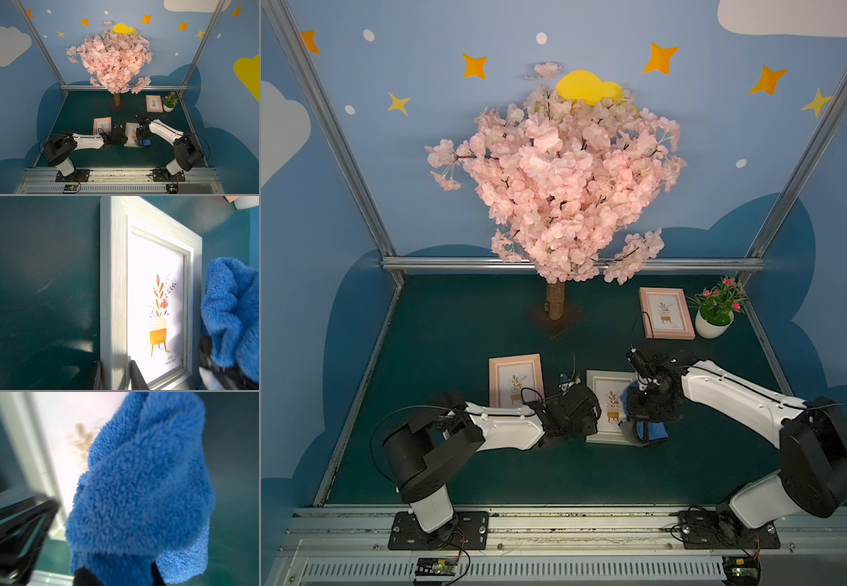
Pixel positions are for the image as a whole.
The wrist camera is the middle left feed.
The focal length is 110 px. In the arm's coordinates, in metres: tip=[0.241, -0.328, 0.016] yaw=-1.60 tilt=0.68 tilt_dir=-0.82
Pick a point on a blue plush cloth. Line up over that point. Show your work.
Blue plush cloth: at (239, 313)
Spot straight below the gripper: (115, 357)
Error right in the picture ≈ 0.096 m
Error up in the picture ≈ 0.036 m
Picture right, in the arm's axes = (cos(yaw), sin(yaw)) = (cos(-1.60), sin(-1.60)) = (-0.029, -1.000)
Picture up, in the arm's axes = (-sin(yaw), cos(yaw)) = (1.000, -0.029)
Move = error right × picture right + error up × picture up = 0.096 × (-0.029, -1.000) + 0.036 × (1.000, -0.029) = (0.033, -0.097) m
New position = tip + move = (0.241, -0.328) + (0.033, -0.097) = (0.274, -0.425) m
Length of the move = √(0.033² + (-0.097)²) = 0.102 m
Lined up to begin with (within 0.02 m)? 0.102 ≥ 0.02, so no
